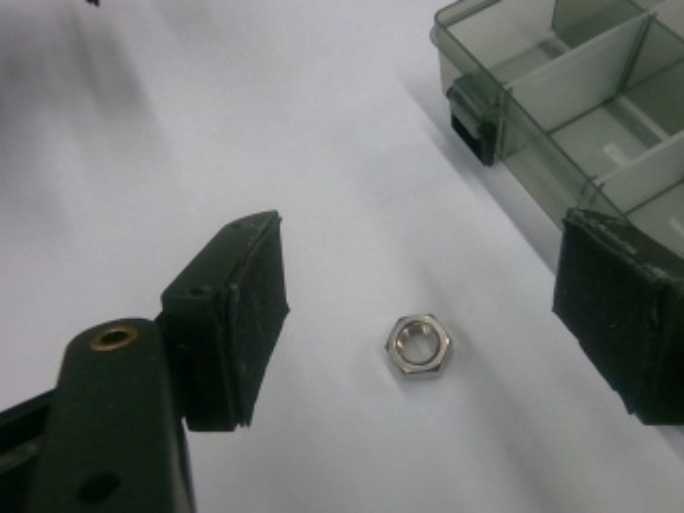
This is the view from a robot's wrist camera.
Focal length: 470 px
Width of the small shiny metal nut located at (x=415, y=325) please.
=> It measures about 2.2 cm.
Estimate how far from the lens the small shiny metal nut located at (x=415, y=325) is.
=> Approximately 16.7 cm.
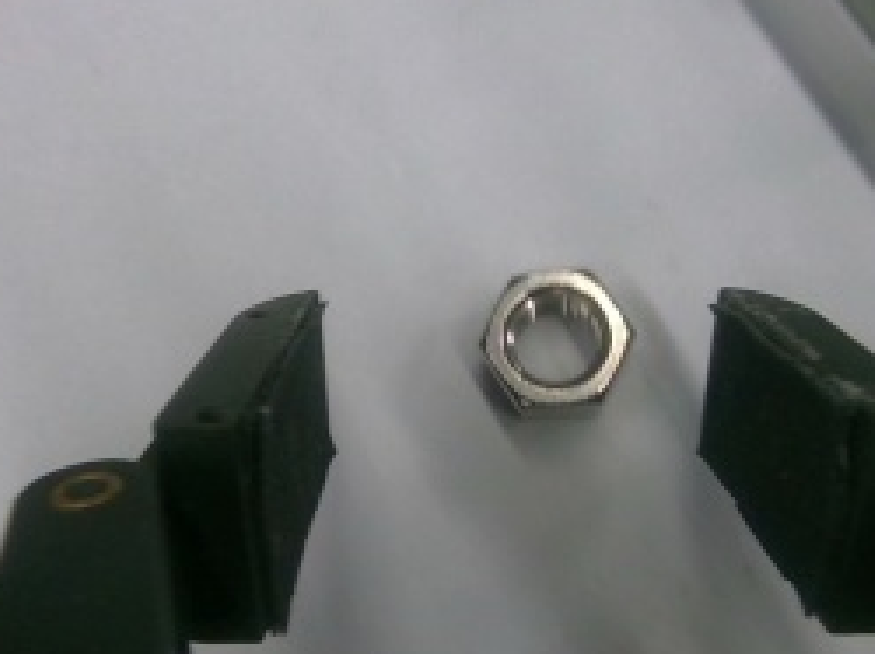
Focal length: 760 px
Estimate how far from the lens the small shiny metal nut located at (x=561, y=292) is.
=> Approximately 11.7 cm.
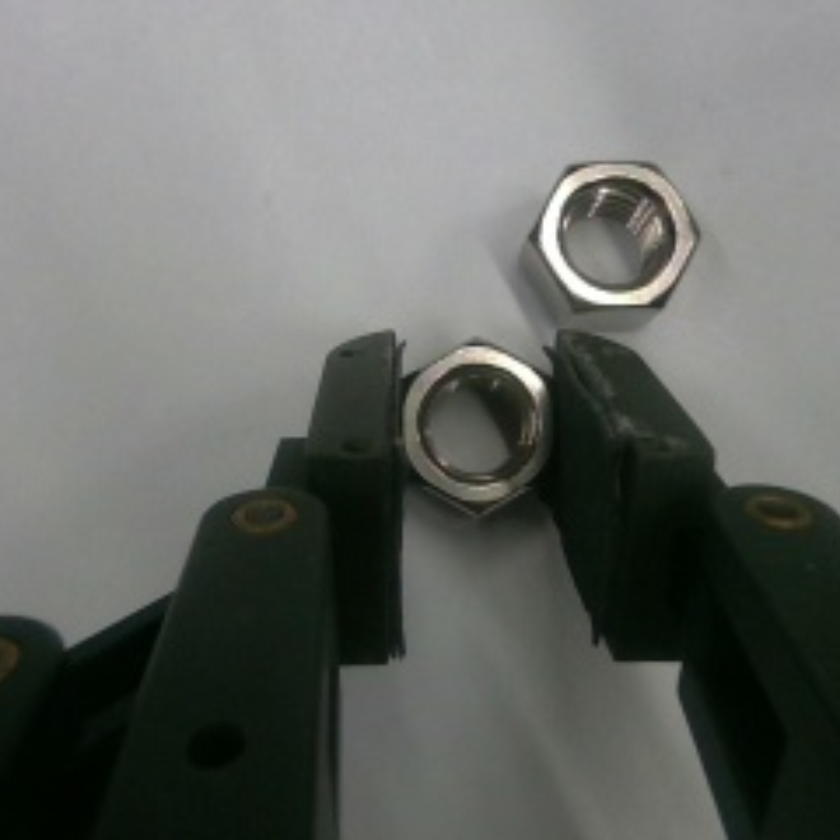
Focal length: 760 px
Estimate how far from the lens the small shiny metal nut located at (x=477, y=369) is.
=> Approximately 9.3 cm.
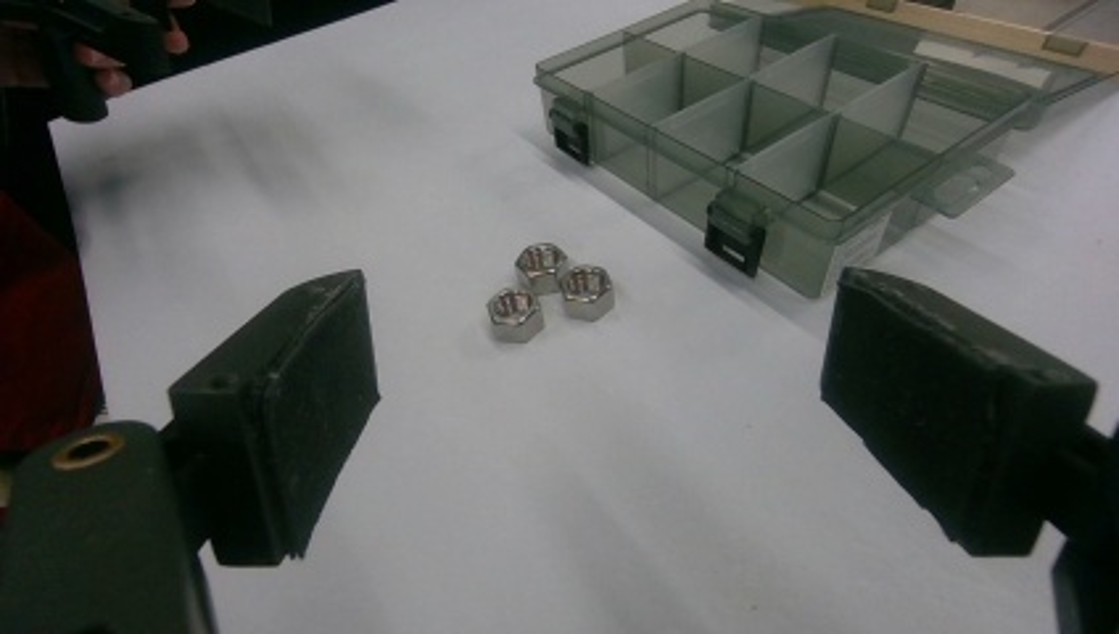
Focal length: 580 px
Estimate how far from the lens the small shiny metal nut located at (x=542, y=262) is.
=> Approximately 26.1 cm.
